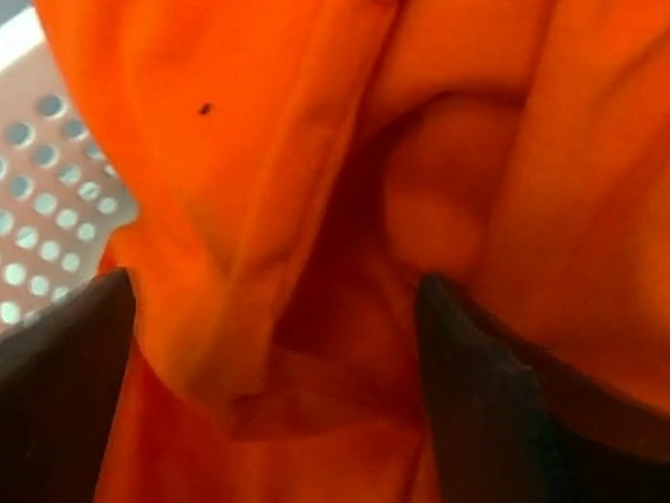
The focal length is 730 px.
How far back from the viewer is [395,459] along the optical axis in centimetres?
16.2

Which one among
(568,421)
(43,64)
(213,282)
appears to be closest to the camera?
(568,421)

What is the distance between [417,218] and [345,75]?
0.037 m

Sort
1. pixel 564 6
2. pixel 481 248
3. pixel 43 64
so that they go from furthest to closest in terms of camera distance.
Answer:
pixel 43 64 > pixel 481 248 > pixel 564 6

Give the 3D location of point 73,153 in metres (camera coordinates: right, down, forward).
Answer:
(-0.077, -0.029, 0.210)

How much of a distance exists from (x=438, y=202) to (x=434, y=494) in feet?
0.206

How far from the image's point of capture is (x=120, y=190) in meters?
0.234

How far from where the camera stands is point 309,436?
167mm

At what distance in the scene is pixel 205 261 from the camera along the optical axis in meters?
0.164

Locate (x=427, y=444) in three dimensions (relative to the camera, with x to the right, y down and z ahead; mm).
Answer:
(20, 41, 161)

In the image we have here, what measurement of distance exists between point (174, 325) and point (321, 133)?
6.6cm

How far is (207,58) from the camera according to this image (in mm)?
139

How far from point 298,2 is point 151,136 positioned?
4.2 cm

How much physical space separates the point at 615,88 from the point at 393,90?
36 millimetres

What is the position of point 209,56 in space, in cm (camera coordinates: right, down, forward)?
(-2.4, -3.8, 13.9)

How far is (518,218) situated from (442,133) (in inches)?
0.93

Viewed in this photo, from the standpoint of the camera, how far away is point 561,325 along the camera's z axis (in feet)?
0.410

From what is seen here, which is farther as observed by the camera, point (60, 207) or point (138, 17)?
point (60, 207)

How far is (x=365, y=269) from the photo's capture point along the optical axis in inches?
6.68

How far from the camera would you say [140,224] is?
0.207 meters

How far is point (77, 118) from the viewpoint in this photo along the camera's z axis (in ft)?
0.662

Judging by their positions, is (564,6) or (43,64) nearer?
(564,6)

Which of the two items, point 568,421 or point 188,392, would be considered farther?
point 188,392
